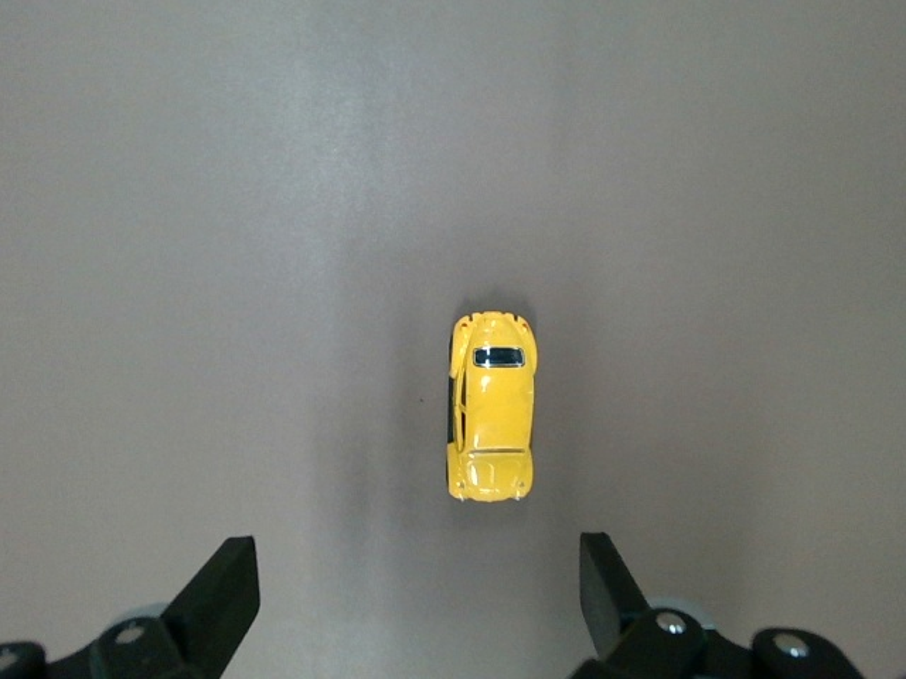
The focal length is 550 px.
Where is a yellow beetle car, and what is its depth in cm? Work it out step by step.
Location: (491, 343)
Opposite edges: (488, 501), (495, 312)
Size in pixels = sqrt((495 - 488)^2 + (501 - 312)^2) = 189 px
Physical size: about 10.6 cm
Depth = focal length * physical size / size in pixels = 550 * 10.6 / 189 = 30.8 cm
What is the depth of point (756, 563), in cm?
35.1
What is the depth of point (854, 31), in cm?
30.4
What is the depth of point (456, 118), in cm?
29.2
